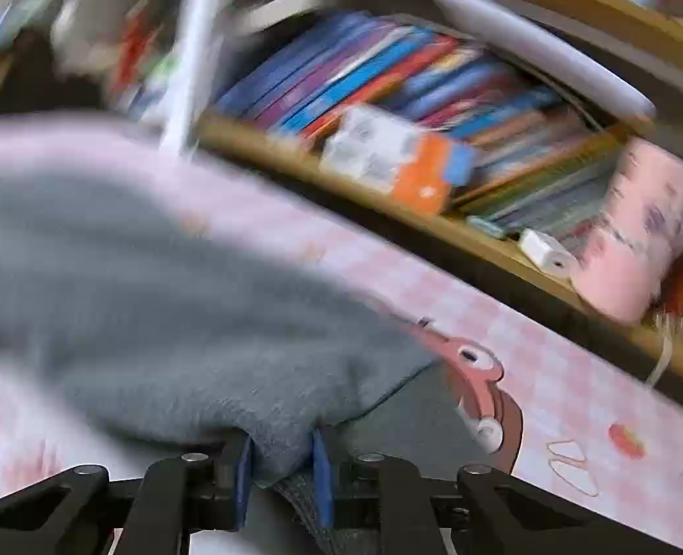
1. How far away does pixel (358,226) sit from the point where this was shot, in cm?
55.2 cm
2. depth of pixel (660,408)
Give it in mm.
376 mm
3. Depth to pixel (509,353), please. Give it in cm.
37.0 cm
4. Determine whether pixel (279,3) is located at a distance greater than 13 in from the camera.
yes
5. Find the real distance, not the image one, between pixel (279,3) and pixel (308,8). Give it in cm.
4.0 cm
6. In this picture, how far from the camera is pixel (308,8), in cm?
52.0 cm
